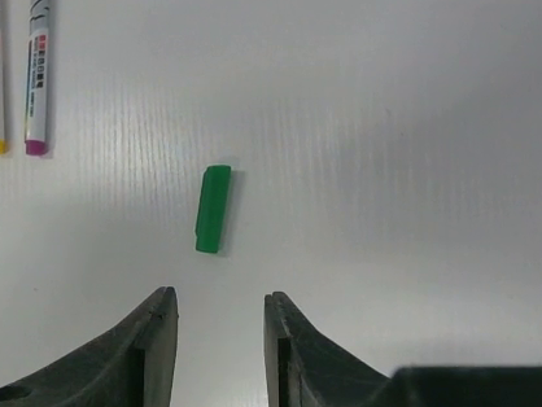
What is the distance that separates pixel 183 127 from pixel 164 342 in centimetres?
15.9

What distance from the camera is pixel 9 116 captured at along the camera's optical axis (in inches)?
11.44

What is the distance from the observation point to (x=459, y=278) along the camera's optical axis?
0.211 metres

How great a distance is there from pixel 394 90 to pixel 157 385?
16.8 cm

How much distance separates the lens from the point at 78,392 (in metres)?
0.071

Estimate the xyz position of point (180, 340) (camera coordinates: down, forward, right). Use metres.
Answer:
(0.068, 0.247, -0.045)

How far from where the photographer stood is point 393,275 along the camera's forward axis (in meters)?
0.219

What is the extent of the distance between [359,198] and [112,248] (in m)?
0.130

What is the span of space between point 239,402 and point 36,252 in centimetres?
14.2

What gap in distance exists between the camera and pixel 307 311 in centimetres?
22.9

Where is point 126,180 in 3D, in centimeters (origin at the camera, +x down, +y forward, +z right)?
(-1.2, 26.3, -7.6)

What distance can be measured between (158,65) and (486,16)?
0.152 m

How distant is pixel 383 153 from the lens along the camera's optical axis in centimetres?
22.4

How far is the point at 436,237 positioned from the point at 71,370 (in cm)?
16.8

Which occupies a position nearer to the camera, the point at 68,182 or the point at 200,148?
the point at 200,148

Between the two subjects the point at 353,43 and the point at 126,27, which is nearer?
the point at 353,43

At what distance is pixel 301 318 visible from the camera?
0.397 ft

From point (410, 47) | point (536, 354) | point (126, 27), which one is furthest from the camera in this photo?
point (126, 27)

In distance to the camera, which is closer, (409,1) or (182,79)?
(409,1)

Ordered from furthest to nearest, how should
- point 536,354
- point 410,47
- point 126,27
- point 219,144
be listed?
point 126,27
point 219,144
point 410,47
point 536,354

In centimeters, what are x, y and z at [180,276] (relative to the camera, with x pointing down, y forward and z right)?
(3.6, 25.0, -4.5)

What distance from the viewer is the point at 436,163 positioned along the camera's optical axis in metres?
0.217

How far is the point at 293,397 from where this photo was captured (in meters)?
0.071
